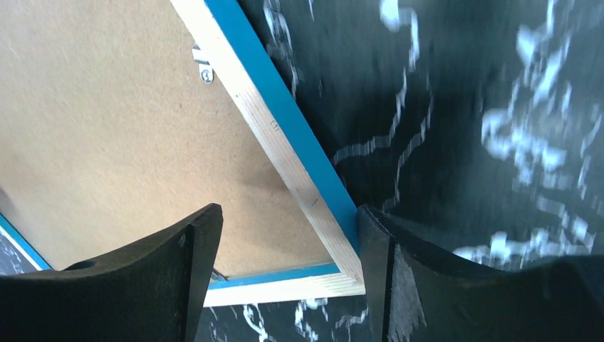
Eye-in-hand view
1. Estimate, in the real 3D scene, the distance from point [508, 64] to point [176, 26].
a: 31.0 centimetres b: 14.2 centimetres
b
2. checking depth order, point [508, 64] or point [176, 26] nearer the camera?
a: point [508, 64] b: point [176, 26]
a
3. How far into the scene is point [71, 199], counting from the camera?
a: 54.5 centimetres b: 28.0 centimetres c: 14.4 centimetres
b
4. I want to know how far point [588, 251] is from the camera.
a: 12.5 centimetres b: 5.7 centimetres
a
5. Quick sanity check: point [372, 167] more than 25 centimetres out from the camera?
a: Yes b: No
b
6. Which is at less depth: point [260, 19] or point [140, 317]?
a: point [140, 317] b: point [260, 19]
a
